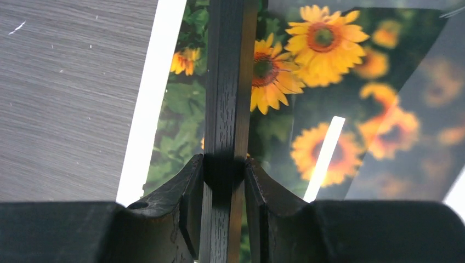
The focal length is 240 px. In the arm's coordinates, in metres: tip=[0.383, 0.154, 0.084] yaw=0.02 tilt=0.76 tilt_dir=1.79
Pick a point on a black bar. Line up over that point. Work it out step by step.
Black bar: pixel (233, 13)
Where the gripper would land: (224, 163)
Offset right in the picture ~ 0.010 m
Offset up in the picture ~ 0.079 m
Picture right, in the arm's axes = (cos(yaw), sin(yaw)) = (cos(0.02), sin(0.02)) = (1.000, 0.020)
Picture up, in the arm's axes = (-sin(yaw), cos(yaw)) = (-0.020, 1.000)
Move = offset right * picture right + offset up * picture up = 0.010 * (1.000, 0.020) + 0.079 * (-0.020, 1.000) = (0.008, 0.079) m
Target = tip + move = (0.383, 0.154) + (0.008, 0.079) = (0.391, 0.233) m
Length of the move = sqrt(0.008**2 + 0.079**2) = 0.079 m
Already lined up (within 0.02 m)? 0.079 >= 0.02, so no
